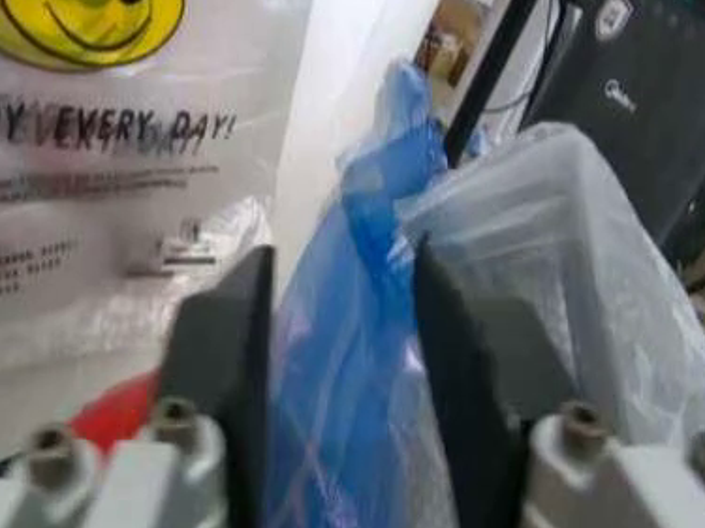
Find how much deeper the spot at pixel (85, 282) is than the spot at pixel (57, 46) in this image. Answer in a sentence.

My estimate is 2.4 inches.

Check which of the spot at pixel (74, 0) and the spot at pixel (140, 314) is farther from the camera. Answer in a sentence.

It would be the spot at pixel (140, 314).

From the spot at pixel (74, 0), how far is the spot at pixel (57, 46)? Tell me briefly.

Roughly 0.8 inches.

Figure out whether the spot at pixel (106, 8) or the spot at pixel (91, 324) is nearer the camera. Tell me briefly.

The spot at pixel (106, 8).

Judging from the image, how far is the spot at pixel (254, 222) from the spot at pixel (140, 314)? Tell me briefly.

roughly 4.0 inches

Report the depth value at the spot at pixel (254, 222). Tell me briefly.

Roughly 18.2 inches.

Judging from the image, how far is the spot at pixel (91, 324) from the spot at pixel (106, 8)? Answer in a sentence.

I get 6.1 inches.

